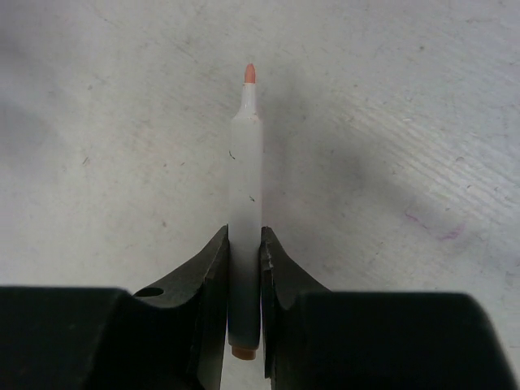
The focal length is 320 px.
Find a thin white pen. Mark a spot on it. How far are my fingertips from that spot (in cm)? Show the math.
Where the fingertips would meet: pixel (246, 235), depth ≈ 14.9 cm
Thin white pen: pixel (246, 149), depth ≈ 11.3 cm
Ahead = object depth - fingertip depth = 11.3 - 14.9 = -3.6 cm
Right of the fingertips ≈ 0.1 cm
Down from the fingertips ≈ -3.4 cm
Straight-line distance = sqrt(ahead^2 + right^2 + down^2) = sqrt((-3.6)^2 + 0.1^2 + (-3.4)^2) = 5.0 cm
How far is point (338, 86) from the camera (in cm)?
15.0
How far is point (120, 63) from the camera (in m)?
0.183
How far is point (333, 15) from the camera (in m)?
0.147
